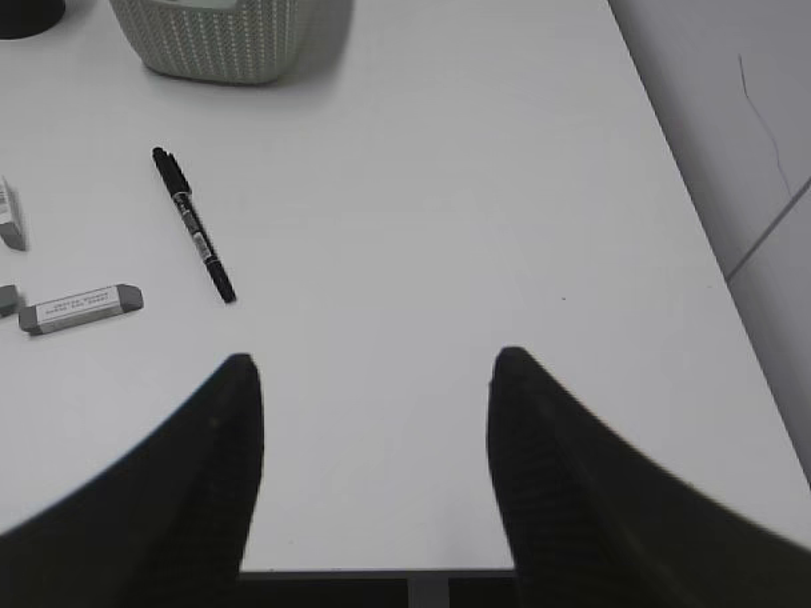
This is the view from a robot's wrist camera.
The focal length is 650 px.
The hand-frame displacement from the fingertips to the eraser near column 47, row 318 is 18 cm to the left, 11 cm down and 23 cm forward.
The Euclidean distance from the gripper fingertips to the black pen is 36 cm.
